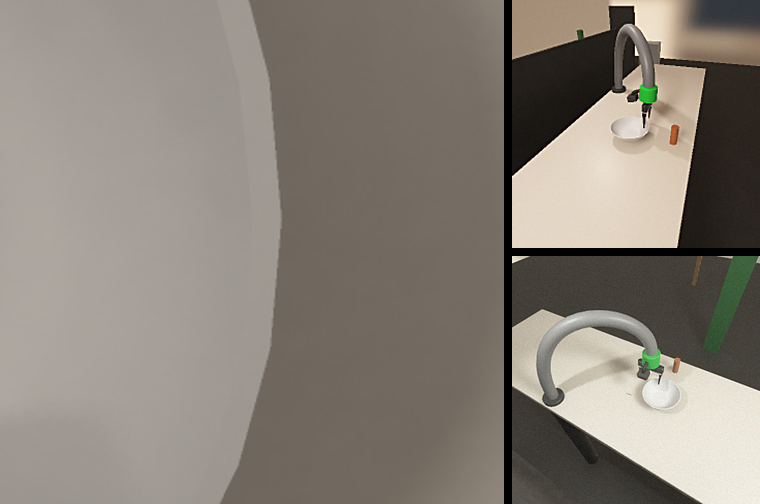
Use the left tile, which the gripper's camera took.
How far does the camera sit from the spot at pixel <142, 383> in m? 0.098m
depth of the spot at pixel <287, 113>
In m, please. 0.117m
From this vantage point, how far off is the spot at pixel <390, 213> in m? 0.119m
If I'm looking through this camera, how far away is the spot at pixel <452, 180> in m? 0.118m
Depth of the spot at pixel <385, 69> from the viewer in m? 0.116m
